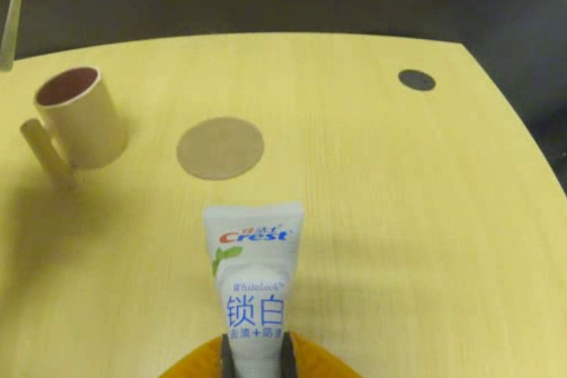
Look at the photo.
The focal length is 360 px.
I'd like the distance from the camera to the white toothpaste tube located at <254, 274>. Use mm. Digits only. 147
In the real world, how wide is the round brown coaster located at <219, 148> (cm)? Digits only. 9
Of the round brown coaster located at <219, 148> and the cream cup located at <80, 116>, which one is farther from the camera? round brown coaster
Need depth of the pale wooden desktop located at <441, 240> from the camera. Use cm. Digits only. 29
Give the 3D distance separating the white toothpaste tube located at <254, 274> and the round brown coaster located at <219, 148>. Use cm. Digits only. 25
